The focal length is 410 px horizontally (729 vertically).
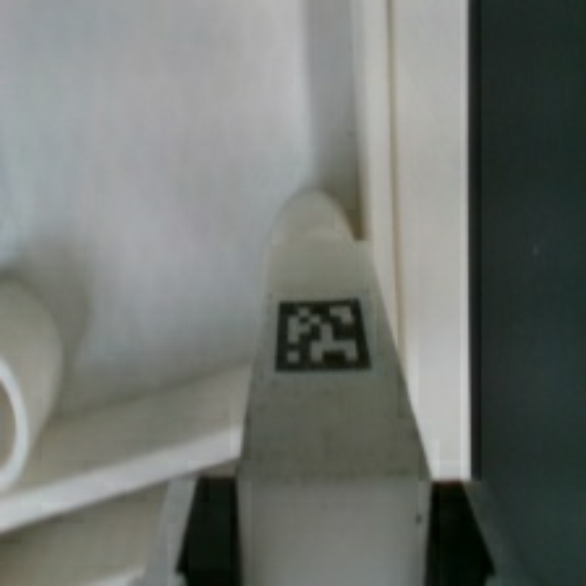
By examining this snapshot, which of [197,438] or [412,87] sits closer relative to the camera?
[412,87]

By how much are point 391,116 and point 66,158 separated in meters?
0.113

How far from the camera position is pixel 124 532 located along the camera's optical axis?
0.172 metres

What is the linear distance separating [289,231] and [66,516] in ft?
0.413

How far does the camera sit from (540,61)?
14.8cm

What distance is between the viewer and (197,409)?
0.517ft

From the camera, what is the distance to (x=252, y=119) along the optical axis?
0.485ft

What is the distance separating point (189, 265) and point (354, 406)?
10.4 cm

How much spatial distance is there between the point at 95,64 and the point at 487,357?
16.3 cm

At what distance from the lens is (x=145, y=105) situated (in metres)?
0.146

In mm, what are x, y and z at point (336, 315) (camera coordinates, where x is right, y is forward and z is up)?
(8, 87, -3)

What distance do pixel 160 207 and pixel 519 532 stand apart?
179mm

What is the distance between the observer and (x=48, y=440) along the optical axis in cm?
16.3

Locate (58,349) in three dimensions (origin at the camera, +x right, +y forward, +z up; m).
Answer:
(-0.093, 0.162, -0.013)

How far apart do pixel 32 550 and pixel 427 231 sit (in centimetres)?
17.6

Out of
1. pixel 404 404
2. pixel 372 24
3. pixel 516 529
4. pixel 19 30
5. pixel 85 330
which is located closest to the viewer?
pixel 404 404

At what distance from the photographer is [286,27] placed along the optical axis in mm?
141

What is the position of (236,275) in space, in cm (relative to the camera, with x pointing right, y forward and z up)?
(-2.4, 16.1, 0.3)

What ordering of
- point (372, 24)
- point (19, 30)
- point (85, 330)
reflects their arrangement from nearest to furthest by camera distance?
1. point (372, 24)
2. point (19, 30)
3. point (85, 330)

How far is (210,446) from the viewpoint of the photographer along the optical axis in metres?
0.147

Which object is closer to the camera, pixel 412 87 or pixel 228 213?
pixel 412 87

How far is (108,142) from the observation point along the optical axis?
0.486ft

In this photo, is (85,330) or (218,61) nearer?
(218,61)
